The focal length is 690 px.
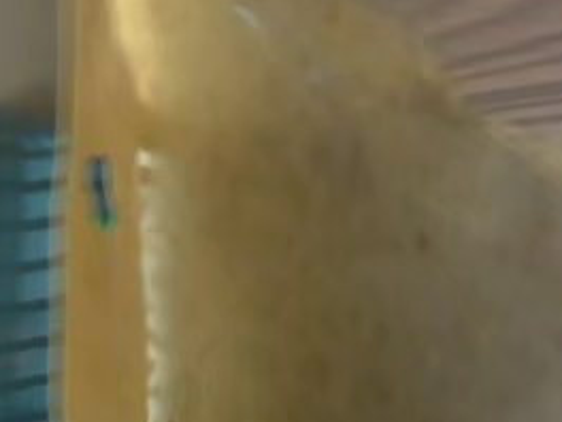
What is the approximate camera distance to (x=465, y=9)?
346 millimetres

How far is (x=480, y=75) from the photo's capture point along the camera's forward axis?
1.108ft

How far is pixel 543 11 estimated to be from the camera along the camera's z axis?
1.031 feet

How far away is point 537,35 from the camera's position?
316 mm

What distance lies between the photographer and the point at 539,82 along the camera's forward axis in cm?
31.5
